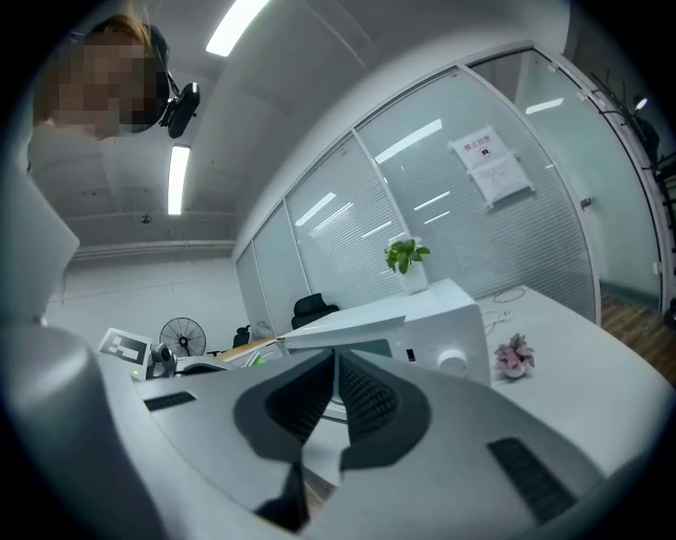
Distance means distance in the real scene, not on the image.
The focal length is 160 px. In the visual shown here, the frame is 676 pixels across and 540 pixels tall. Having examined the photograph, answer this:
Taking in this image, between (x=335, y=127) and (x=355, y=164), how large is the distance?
0.56m

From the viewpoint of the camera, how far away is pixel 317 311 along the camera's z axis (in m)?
1.38

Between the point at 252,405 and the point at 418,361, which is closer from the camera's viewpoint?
the point at 252,405

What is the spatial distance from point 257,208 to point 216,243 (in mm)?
1307

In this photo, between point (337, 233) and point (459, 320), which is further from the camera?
point (337, 233)

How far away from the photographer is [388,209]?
42.00 inches

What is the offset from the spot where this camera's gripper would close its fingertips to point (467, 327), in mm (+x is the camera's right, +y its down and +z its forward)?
(159, 15, 49)

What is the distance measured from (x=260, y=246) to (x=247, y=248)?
0.54 metres

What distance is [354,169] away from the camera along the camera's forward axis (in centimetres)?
119.4

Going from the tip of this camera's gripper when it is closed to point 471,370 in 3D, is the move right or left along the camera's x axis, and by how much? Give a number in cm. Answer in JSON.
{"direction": "right", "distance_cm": 17.2}

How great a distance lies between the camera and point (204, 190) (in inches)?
89.41

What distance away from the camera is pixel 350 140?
1.19 m

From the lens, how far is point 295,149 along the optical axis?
5.265 ft

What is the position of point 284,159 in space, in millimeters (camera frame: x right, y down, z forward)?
(-723, -1434, 1734)

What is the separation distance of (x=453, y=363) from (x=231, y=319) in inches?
139.57

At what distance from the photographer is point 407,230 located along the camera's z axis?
3.270 ft

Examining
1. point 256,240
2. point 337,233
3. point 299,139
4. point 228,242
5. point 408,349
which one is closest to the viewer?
point 408,349

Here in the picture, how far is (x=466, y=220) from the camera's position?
0.78 meters

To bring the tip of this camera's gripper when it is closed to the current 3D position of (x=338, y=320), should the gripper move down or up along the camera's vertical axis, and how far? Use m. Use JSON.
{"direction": "down", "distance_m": 0.072}

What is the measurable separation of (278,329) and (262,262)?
1.02m

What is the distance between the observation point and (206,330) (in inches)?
92.23

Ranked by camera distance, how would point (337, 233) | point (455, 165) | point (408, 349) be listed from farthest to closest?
point (337, 233) > point (455, 165) > point (408, 349)

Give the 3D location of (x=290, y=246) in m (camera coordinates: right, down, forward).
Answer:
(-0.573, -0.285, 1.763)

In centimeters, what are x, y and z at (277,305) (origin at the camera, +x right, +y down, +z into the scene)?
(-88.0, 47.5, 208.3)

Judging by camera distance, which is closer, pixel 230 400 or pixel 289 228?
pixel 230 400

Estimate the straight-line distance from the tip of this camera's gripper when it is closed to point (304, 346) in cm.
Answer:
28.4

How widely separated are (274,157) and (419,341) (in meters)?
2.63
